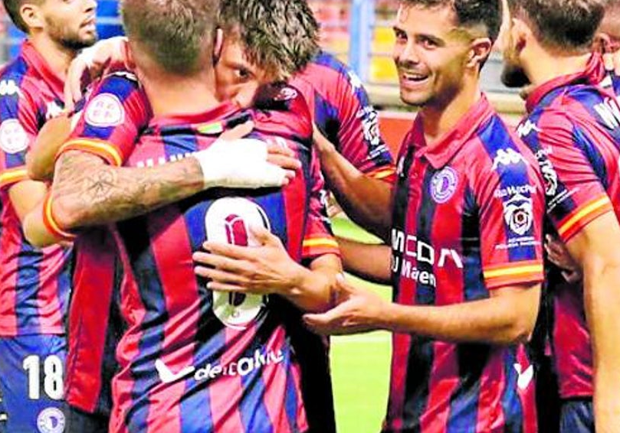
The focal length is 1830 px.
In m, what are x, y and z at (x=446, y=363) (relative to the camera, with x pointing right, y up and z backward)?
(0.33, -0.35, -4.37)

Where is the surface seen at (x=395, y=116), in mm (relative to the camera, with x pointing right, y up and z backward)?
(751, 875, -15980)

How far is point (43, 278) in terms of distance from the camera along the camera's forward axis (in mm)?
5873

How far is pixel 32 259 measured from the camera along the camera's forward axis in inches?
231

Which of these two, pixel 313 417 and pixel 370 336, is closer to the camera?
pixel 313 417

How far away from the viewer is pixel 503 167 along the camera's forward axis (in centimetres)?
425

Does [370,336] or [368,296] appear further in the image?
[370,336]

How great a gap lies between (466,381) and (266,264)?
653mm

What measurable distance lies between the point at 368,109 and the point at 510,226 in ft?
3.44

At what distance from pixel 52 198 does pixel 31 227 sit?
7.2 inches

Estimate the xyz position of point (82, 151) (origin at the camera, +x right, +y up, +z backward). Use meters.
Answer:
(-0.51, 0.15, -4.05)

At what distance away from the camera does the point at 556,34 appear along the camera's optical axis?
4.57 m

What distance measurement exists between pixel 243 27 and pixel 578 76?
3.31 feet

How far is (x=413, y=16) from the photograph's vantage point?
432 centimetres

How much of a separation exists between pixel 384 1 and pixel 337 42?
894mm

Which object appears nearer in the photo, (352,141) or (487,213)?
(487,213)

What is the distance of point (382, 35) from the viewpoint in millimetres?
17975

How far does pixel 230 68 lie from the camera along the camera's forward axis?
416cm

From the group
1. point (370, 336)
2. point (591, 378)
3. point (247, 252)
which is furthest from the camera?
point (370, 336)

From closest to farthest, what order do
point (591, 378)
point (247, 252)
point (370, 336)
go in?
point (247, 252) → point (591, 378) → point (370, 336)

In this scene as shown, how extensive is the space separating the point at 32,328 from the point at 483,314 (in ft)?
7.04

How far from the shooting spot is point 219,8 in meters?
4.08

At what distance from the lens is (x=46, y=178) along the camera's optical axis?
4.79 m
